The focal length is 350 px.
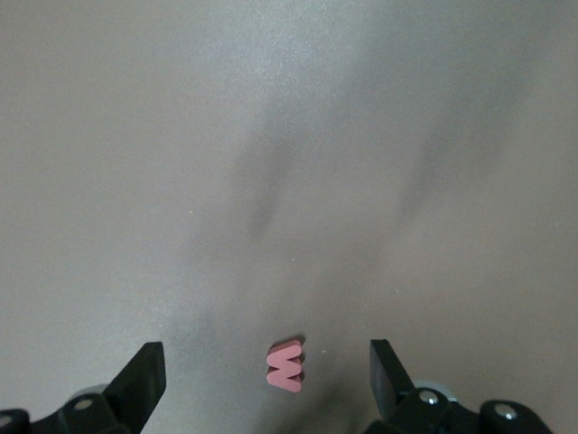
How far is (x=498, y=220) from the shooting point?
0.770 feet

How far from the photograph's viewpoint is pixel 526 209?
0.234 metres

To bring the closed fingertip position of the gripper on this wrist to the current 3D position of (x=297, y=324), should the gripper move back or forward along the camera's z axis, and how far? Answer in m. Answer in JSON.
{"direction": "forward", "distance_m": 0.080}

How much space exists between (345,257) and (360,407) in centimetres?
11.5

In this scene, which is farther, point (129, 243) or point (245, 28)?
point (129, 243)

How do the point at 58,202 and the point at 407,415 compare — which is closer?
the point at 407,415

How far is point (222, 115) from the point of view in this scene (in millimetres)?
221

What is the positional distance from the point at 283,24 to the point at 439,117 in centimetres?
11.4

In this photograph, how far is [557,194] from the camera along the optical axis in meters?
0.233

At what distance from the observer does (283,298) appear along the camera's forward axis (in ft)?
0.791

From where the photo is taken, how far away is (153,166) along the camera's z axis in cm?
22.5

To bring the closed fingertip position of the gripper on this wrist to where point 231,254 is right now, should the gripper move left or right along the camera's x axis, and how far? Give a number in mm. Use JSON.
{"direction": "left", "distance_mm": 29}

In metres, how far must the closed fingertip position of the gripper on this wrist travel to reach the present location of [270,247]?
0.082

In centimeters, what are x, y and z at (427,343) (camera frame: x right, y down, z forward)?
(9.7, 8.9, 24.8)

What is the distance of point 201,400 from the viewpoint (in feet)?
0.827

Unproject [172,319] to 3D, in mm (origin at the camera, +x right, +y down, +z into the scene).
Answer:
(-83, 70, 242)

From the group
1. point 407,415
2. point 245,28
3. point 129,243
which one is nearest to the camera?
point 407,415

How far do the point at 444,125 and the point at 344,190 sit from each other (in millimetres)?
77

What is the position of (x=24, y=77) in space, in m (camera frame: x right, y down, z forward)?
(-0.166, -0.088, 0.215)

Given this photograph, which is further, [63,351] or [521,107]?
[63,351]

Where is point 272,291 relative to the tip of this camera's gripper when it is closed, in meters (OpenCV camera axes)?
(-0.002, -0.010, 0.076)

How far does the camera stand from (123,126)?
0.221 metres

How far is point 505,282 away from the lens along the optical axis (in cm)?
24.2

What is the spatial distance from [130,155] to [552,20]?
0.278m

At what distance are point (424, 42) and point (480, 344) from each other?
0.209 metres

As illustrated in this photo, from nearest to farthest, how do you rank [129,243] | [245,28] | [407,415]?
[407,415] → [245,28] → [129,243]
